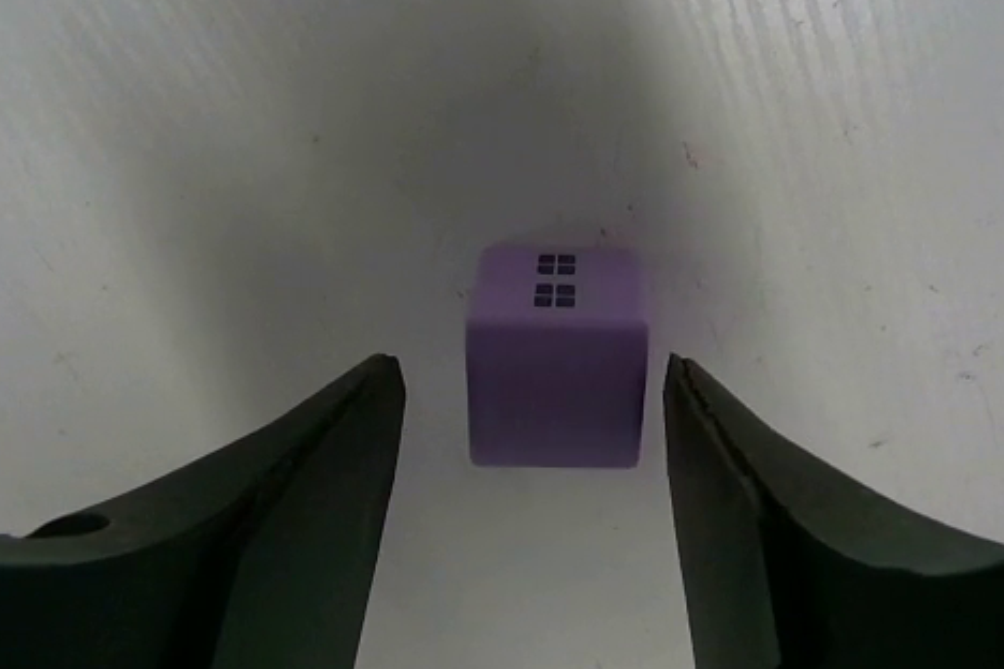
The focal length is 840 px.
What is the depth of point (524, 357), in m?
0.135
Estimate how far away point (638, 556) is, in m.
0.194
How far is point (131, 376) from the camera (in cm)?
17.3
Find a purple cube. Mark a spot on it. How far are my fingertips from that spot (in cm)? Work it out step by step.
Where the fingertips would meet: at (531, 376), depth ≈ 14.9 cm
Purple cube: at (554, 322), depth ≈ 13.4 cm
Ahead = object depth - fingertip depth = 13.4 - 14.9 = -1.5 cm
Right of the fingertips ≈ 0.4 cm
Down from the fingertips ≈ -1.0 cm
Straight-line distance = √(ahead² + right² + down²) = √((-1.5)² + 0.4² + (-1.0)²) = 1.8 cm
